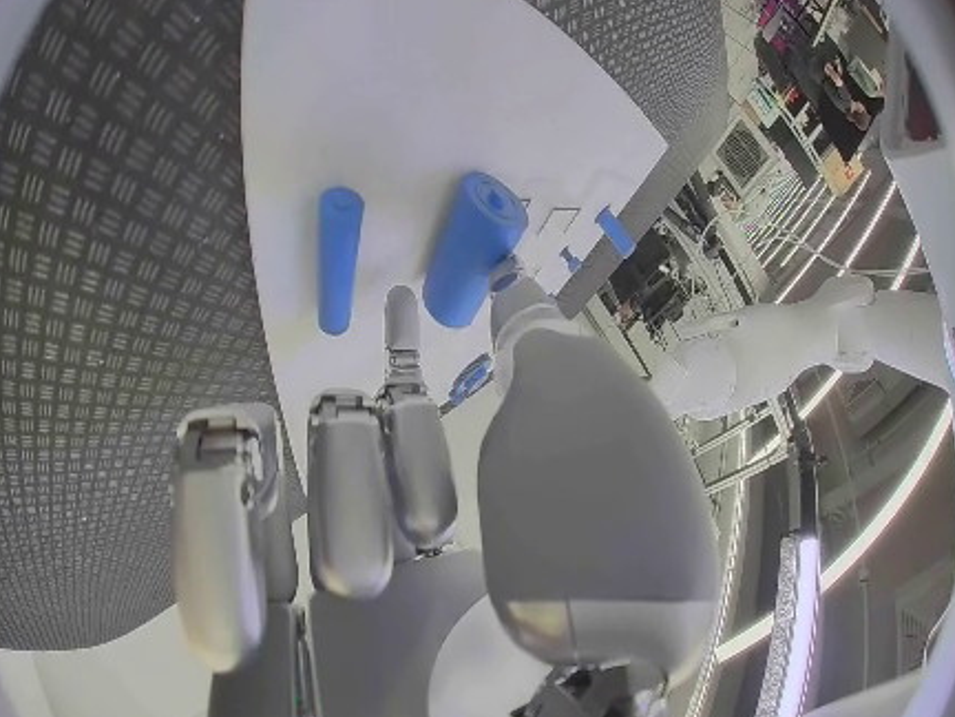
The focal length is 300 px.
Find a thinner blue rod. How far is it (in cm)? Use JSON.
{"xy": [339, 255], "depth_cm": 9.0}
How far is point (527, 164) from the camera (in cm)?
14.3
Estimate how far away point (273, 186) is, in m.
0.071
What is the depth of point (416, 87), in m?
0.078
